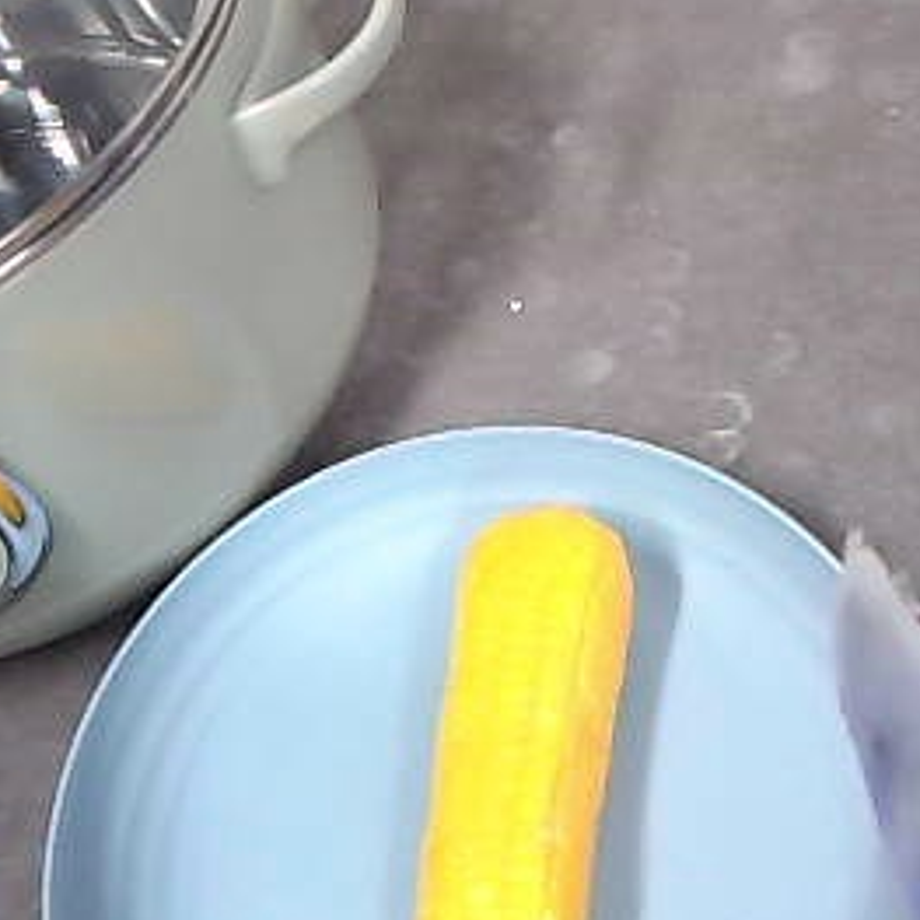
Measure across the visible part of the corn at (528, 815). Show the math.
Real size ≈ 3.5 cm
Endpoints: (433, 802), (599, 825)
Apparent size = √((599 − 433)² + (825 − 802)²) = 168 px
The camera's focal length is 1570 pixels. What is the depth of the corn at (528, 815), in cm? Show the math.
Depth = focal length × real size / apparent size = 1570 × 3.5 / 168 = 32.7 cm
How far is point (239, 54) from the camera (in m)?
0.375
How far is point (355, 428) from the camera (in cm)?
45.8
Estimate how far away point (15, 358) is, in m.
0.351
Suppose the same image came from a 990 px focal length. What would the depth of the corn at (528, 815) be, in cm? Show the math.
Depth = focal length × real size / apparent size = 990 × 3.5 / 168 = 20.6 cm
